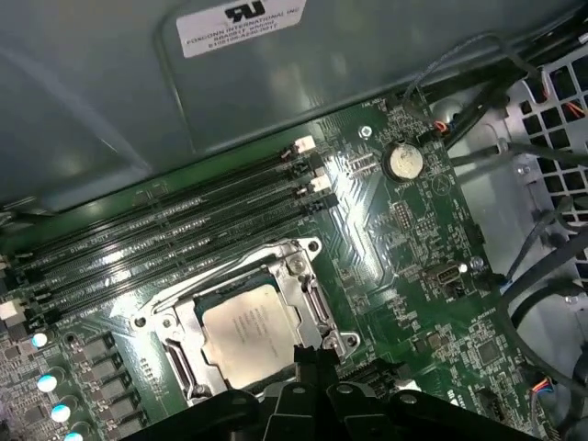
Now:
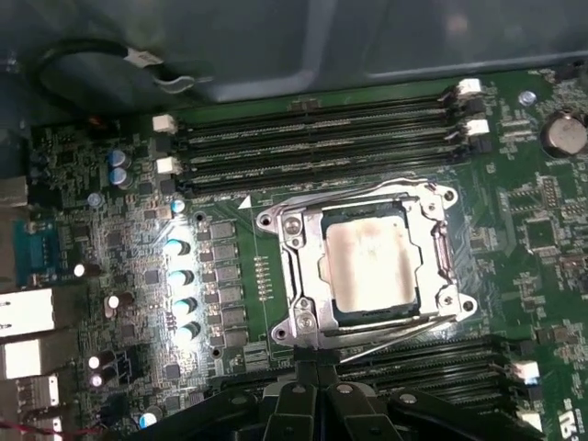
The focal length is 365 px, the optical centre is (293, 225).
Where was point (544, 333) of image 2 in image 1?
[421, 343]
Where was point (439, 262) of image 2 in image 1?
[317, 313]
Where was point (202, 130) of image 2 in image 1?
[46, 251]
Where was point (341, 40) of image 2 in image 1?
[155, 146]
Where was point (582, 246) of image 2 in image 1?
[438, 257]
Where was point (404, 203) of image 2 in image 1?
[271, 269]
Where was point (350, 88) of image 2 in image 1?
[193, 164]
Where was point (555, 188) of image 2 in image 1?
[407, 211]
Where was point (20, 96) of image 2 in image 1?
out of view
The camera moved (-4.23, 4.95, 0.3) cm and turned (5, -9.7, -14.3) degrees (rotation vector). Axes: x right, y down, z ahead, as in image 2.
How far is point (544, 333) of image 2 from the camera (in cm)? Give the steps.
Match in image 1: (421, 343)
Lens distortion: small
With the camera's turn undone = (421, 343) rotated by (-5, 9.7, 14.3) degrees = (459, 429)
Shift in y = 429 - 333 = 96 px
Pixels from centre = 429 - 225 = 204 px
Depth = (focal length * move down - pixels from centre * move ahead) / shift = (365 * 4.95 - 204 * 0.3) / 96 = (1806.75 - 61.2) / 96 = 1745.55 / 96 = 18.2 cm
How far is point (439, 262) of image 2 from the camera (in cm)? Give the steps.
Match in image 1: (317, 313)
Lens distortion: small
With the camera's turn undone = (317, 313) rotated by (-5, 9.7, 14.3) degrees = (353, 361)
Shift in y = 361 - 262 = 99 px
Pixels from centre = 361 - 225 = 136 px
Depth = (focal length * move down - pixels from centre * move ahead) / shift = (365 * 4.95 - 136 * 0.3) / 99 = (1806.75 - 40.8) / 99 = 1765.95 / 99 = 17.8 cm
